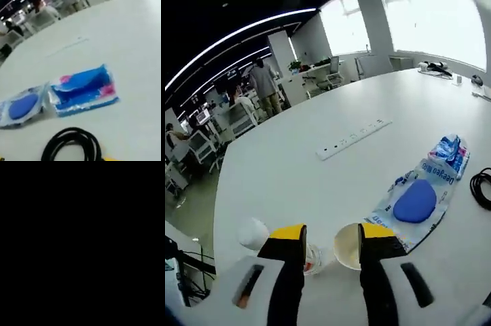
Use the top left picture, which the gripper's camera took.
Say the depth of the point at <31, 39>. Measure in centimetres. It's 94.6 cm away.
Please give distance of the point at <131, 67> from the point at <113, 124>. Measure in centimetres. Best guess: 13.7 cm.
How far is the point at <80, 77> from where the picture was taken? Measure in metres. The depth is 0.291 m.
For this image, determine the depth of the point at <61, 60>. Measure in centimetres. Estimated at 42.0 cm.
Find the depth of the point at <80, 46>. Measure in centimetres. It's 43.4 cm away.
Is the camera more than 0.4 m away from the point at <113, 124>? No.
